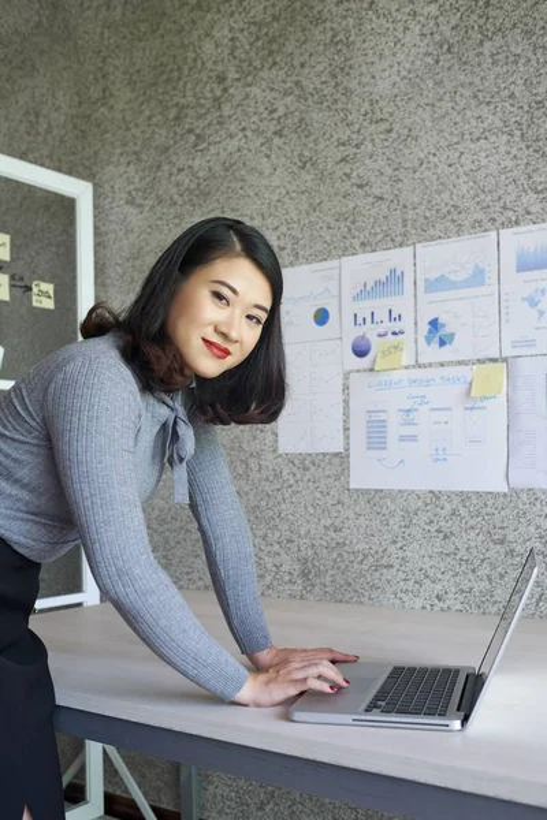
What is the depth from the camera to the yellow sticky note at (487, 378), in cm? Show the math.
Edge pixels: (471, 380), (505, 380)
Physical span across the line of sight ≈ 6.9 cm
Span in the image = 505 - 471 = 34 px
Focal length ≈ 840 px
Distance = focal length × physical span / span in the image = 840 × 6.9 / 34 = 170.5 cm
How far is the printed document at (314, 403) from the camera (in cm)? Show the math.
Edge pixels: (310, 342), (310, 453)
Physical span across the line of sight ≈ 26.3 cm
Span in the image = 453 - 342 = 111 px
Distance = focal length × physical span / span in the image = 840 × 26.3 / 111 = 199.0 cm
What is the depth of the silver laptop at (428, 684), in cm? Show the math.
Edge pixels: (289, 720), (536, 571)
Physical span across the line of sight ≈ 35.7 cm
Span in the image = √((536 - 289)² + (720 - 571)²) = 288 px
Distance = focal length × physical span / span in the image = 840 × 35.7 / 288 = 104.1 cm
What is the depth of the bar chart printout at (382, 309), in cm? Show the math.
Edge pixels: (369, 253), (372, 368)
Physical span across the line of sight ≈ 25.9 cm
Span in the image = √((372 - 369)² + (368 - 253)²) = 115 px
Distance = focal length × physical span / span in the image = 840 × 25.9 / 115 = 189.2 cm
